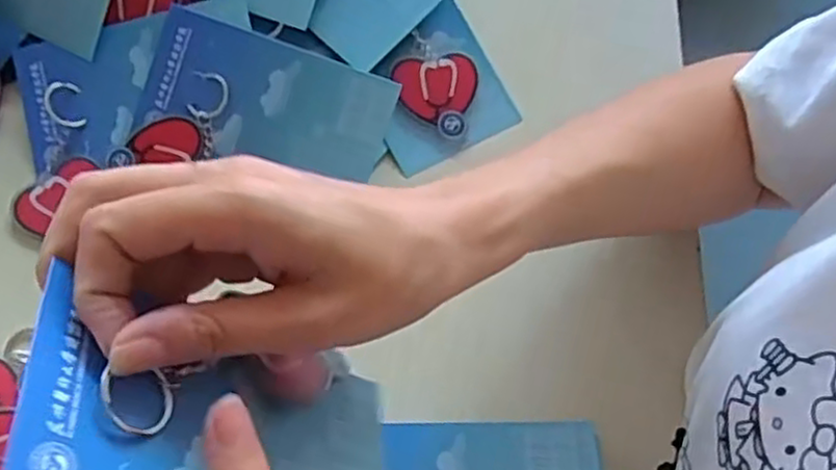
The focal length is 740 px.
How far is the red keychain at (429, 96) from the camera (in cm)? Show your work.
Endpoints: (390, 76), (479, 76)
Actual size ≈ 5.2 cm
Size in pixels = 479 - 390 = 89 px
Depth = focal length · actual size / size in pixels = 740 · 5.2 / 89 = 43.2 cm
